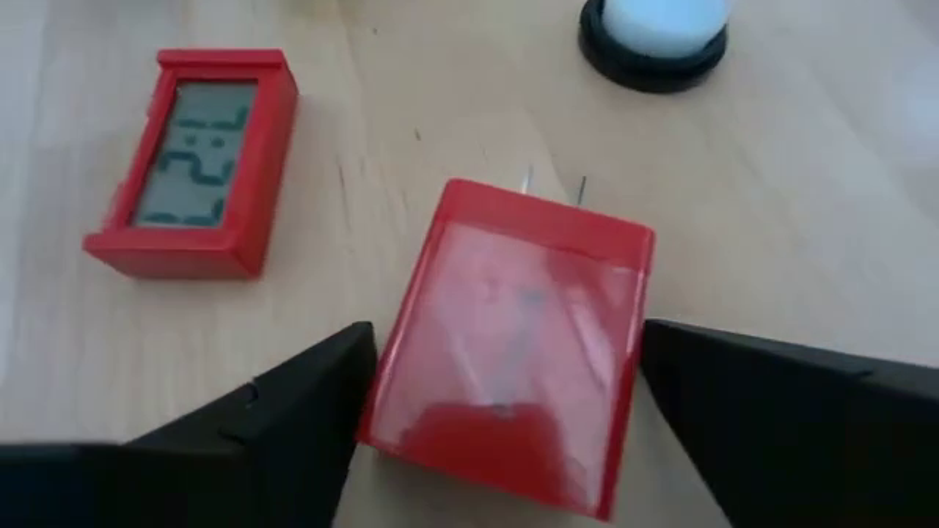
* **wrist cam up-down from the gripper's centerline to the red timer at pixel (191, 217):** 2.6 centimeters up.
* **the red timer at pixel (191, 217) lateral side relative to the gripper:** Left.
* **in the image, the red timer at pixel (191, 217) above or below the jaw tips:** Above.
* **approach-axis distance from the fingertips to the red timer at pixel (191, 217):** 1.3 centimeters.
